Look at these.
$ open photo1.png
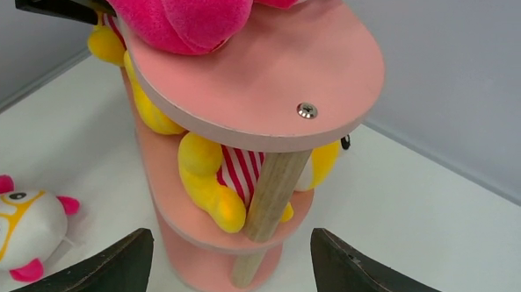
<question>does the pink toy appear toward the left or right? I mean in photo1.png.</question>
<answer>left</answer>
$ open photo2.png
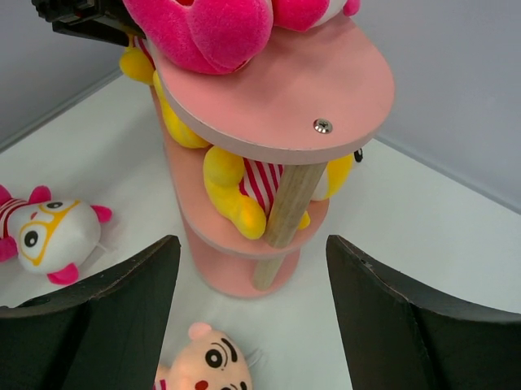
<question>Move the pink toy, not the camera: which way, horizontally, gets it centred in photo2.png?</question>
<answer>right</answer>
